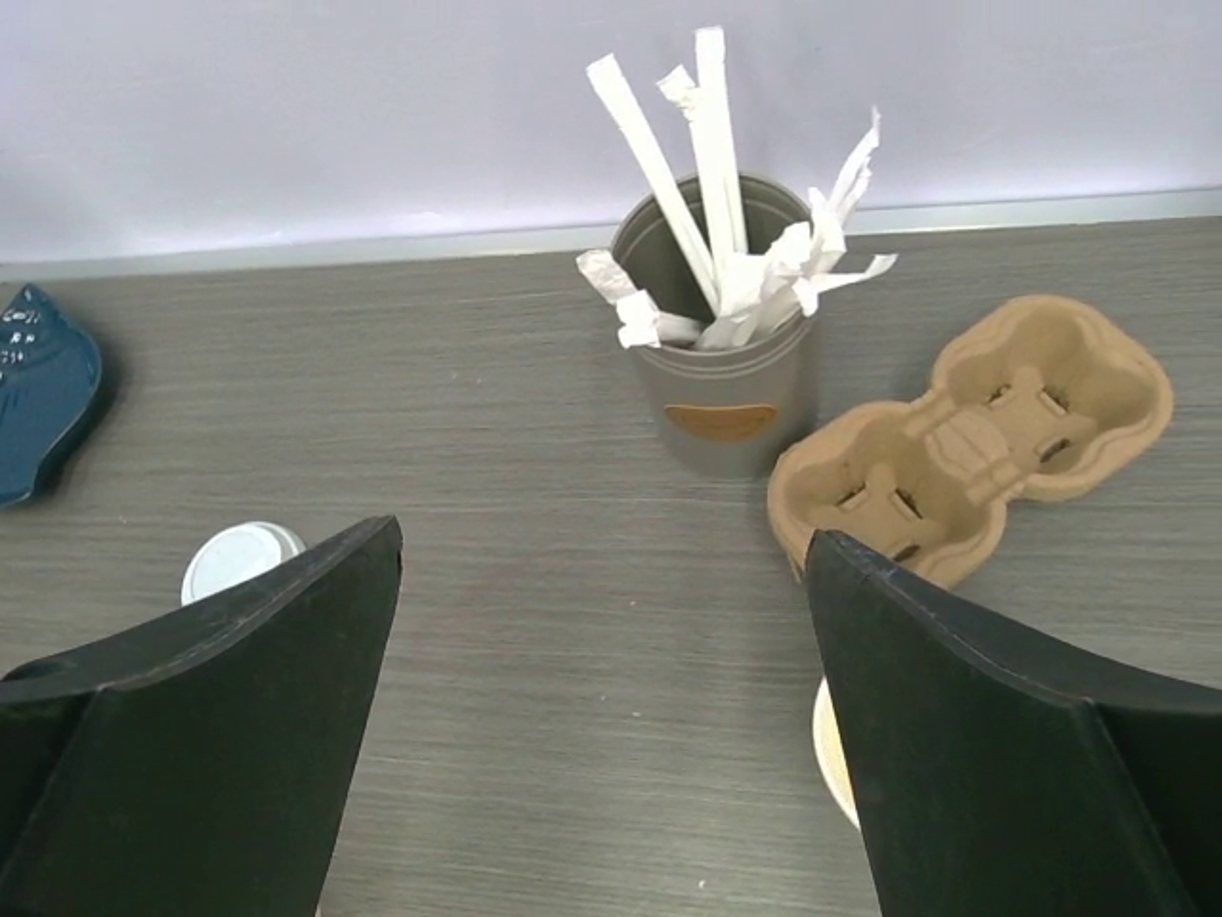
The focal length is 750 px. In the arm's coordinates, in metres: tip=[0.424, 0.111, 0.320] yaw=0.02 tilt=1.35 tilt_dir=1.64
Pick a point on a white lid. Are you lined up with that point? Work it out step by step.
White lid: pixel (249, 549)
Going straight down, the gripper lands at: (727, 734)
Error right in the picture ≈ -0.314 m
Error up in the picture ≈ 0.122 m
Picture right, in the arm's axes = (cos(yaw), sin(yaw)) = (cos(0.02), sin(0.02)) = (1.000, 0.020)
Picture up, in the arm's axes = (-sin(yaw), cos(yaw)) = (-0.020, 1.000)
Move = error right × picture right + error up × picture up = -0.314 × (1.000, 0.020) + 0.122 × (-0.020, 1.000) = (-0.316, 0.116) m
Goal = tip + move = (0.424, 0.111) + (-0.316, 0.116) = (0.108, 0.227) m
Length of the move = √((-0.316)² + 0.116²) = 0.337 m
Lined up (within 0.02 m)? 0.337 ≥ 0.02, so no
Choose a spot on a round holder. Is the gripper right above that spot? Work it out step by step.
Round holder: pixel (732, 409)
Going straight down, the gripper lands at: (727, 734)
Error right in the picture ≈ 0.020 m
Error up in the picture ≈ 0.141 m
Picture right, in the arm's axes = (cos(yaw), sin(yaw)) = (cos(0.02), sin(0.02)) = (1.000, 0.020)
Picture up, in the arm's axes = (-sin(yaw), cos(yaw)) = (-0.020, 1.000)
Move = error right × picture right + error up × picture up = 0.020 × (1.000, 0.020) + 0.141 × (-0.020, 1.000) = (0.017, 0.141) m
Goal = tip + move = (0.424, 0.111) + (0.017, 0.141) = (0.441, 0.252) m
Length of the move = √(0.017² + 0.141²) = 0.142 m
Lined up (within 0.02 m)? 0.142 ≥ 0.02, so no
